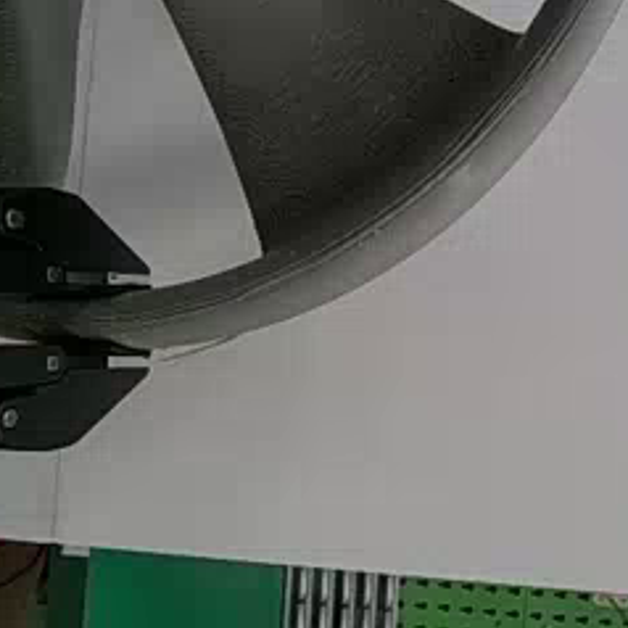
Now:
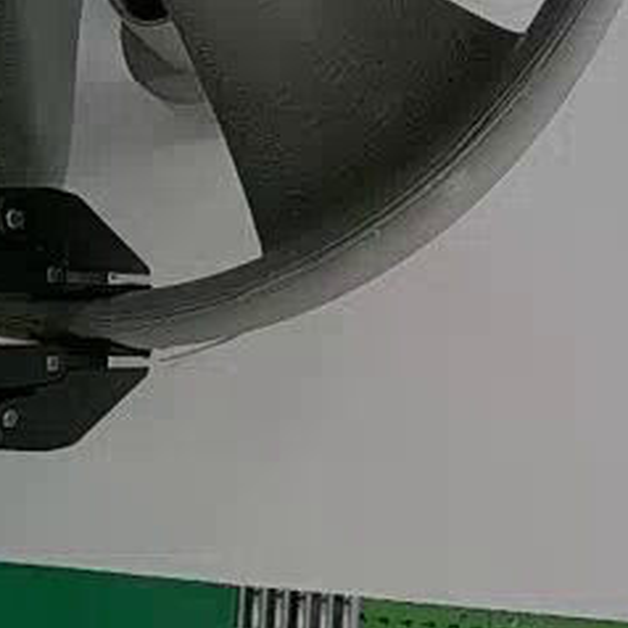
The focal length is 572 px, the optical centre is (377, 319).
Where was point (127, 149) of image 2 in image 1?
hidden
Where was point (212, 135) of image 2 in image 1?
hidden
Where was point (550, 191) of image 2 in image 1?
out of view
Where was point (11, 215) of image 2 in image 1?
on the gripper
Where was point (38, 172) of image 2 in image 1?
on the gripper
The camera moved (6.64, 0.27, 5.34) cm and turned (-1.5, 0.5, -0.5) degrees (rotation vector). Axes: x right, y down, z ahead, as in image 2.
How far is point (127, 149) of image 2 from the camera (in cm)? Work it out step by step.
Same point in image 1: hidden, so can't triangulate
Depth by eye ≈ 34.0 cm
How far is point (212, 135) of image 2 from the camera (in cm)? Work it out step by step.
Same point in image 1: hidden, so can't triangulate
Depth by eye ≈ 33.7 cm
